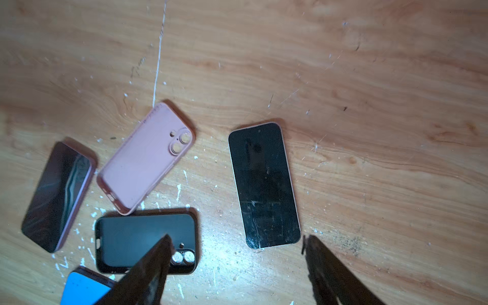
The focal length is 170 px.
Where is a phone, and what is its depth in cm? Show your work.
Pixel: (256, 143)
Opposite edges: (237, 190), (291, 180)
Size in the image = sqrt((291 - 237)^2 + (190 - 180)^2) = 55 px
Actual size ≈ 7.1 cm
Depth = focal length * actual size / size in the image = 170 * 7.1 / 55 = 21.9 cm
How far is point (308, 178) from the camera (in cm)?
22.3
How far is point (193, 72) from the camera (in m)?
0.24
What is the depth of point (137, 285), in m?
0.06
